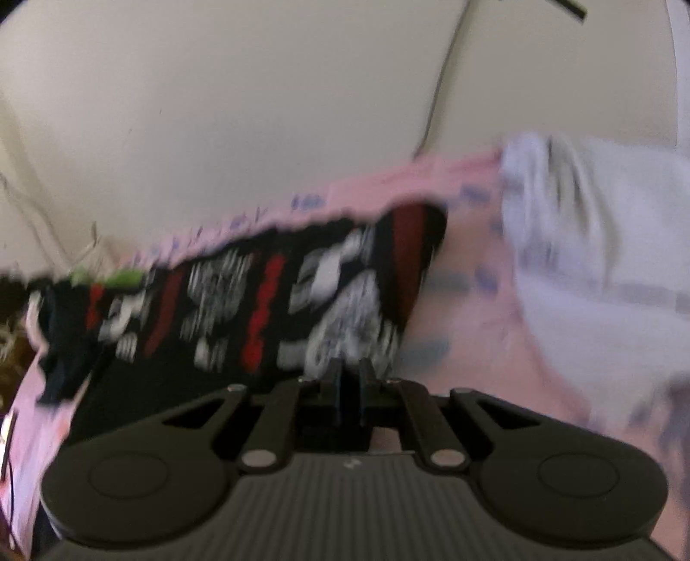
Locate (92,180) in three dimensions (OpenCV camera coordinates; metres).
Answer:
(-0.522, -0.215, 0.447)

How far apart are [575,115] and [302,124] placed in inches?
12.81

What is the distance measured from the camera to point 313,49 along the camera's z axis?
27.9cm

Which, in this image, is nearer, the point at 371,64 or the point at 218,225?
the point at 371,64

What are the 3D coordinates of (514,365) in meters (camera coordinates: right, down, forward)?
(0.084, 0.041, 0.150)

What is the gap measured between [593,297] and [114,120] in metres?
0.629

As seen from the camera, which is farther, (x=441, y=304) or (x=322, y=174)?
(x=322, y=174)

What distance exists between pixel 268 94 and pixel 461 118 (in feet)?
0.745

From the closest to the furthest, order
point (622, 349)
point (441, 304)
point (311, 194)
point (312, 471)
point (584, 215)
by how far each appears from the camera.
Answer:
point (312, 471)
point (622, 349)
point (584, 215)
point (441, 304)
point (311, 194)

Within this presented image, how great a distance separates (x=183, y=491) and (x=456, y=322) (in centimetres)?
17.6

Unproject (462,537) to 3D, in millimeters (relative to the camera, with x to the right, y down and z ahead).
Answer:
(16, 37, 35)

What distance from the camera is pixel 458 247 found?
25.1 cm

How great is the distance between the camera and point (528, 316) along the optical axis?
171mm

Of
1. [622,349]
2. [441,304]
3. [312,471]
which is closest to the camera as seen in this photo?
[312,471]

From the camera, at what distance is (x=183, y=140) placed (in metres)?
0.376

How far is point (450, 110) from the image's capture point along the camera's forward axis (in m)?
0.301

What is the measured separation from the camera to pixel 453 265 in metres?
0.234

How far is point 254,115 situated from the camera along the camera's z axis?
344mm

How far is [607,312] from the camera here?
0.121 metres

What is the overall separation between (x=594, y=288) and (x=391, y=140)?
28.2 centimetres

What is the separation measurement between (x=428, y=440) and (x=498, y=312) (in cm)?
14.3

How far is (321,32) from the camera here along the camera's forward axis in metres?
0.264
